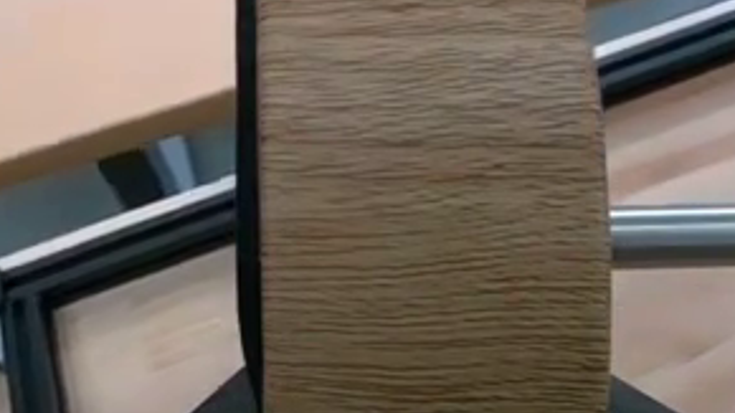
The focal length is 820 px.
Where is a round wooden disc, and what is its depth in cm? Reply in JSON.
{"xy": [416, 183], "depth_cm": 8.1}
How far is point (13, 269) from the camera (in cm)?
41.9
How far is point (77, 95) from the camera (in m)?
0.533
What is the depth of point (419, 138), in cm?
8.1
